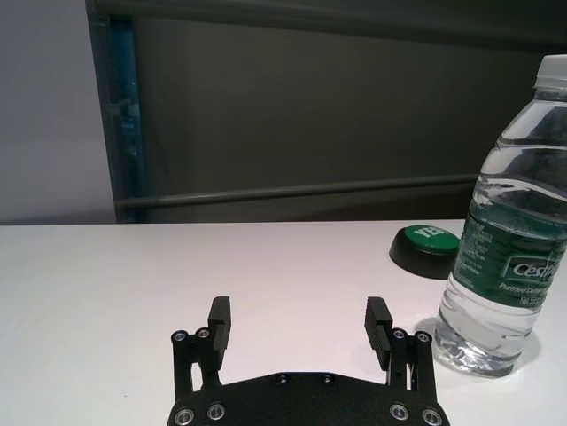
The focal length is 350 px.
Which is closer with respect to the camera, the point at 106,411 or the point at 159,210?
the point at 106,411

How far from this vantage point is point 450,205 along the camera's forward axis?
1.160m

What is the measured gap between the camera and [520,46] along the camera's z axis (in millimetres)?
883

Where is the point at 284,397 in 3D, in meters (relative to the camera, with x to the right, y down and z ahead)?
(0.001, 0.054, 0.100)

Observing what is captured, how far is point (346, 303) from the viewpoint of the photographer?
346 mm

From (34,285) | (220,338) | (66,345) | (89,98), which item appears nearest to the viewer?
(220,338)

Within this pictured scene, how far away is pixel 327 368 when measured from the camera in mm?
269

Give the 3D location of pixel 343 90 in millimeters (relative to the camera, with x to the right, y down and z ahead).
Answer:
(166, -324, 917)

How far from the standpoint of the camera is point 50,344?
278 millimetres

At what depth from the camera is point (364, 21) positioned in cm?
69.1

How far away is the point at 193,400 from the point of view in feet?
0.324

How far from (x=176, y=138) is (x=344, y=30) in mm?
455

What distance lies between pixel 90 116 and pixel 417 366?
477 millimetres

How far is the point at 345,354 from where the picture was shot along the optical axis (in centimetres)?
28.2

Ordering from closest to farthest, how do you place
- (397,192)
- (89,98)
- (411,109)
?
(89,98) → (411,109) → (397,192)

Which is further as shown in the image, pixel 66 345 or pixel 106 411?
pixel 66 345

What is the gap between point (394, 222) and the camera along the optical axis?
54.8 centimetres

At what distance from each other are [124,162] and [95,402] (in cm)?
71.1

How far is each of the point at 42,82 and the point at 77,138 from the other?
2.92 inches

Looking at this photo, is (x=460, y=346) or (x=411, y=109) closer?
(x=460, y=346)

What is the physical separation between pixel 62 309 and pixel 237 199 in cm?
48.9

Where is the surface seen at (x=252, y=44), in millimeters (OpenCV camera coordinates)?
(-67, -394, 813)

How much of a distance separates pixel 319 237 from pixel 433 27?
59.3 cm
